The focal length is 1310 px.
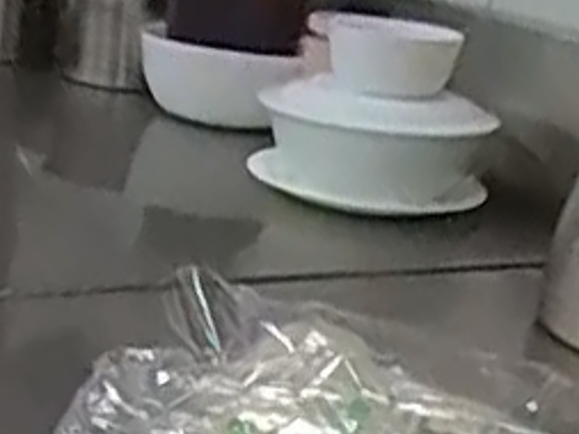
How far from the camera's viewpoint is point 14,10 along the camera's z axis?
141.7 cm

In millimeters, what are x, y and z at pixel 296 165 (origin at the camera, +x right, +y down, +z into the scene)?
(5, -40, 1036)

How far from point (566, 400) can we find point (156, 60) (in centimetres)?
71.1

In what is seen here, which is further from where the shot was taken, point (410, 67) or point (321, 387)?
point (410, 67)

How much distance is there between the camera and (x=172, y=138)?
127.6 cm

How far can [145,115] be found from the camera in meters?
1.34

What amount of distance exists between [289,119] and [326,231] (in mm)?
102

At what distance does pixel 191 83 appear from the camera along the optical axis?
4.109 feet

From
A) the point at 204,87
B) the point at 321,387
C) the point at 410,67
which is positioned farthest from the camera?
the point at 204,87

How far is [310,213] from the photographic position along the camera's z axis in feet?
3.49

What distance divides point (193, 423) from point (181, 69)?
2.330 feet

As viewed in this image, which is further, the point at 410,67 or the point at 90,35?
the point at 90,35

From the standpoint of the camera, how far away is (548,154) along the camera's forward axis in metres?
1.12

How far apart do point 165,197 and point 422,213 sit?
13.16 inches

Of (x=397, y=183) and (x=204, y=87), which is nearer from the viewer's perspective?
(x=397, y=183)

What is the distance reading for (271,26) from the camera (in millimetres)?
1198

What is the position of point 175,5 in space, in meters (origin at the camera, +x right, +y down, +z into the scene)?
(-0.106, -0.194, 1.215)

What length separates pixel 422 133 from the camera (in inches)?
39.88

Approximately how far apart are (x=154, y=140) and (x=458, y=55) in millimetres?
377

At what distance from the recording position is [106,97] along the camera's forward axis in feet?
4.43

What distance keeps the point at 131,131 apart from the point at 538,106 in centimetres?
43.7

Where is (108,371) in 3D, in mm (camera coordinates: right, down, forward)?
(-80, 69, 578)

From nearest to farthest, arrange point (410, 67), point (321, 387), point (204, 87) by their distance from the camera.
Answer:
point (321, 387)
point (410, 67)
point (204, 87)
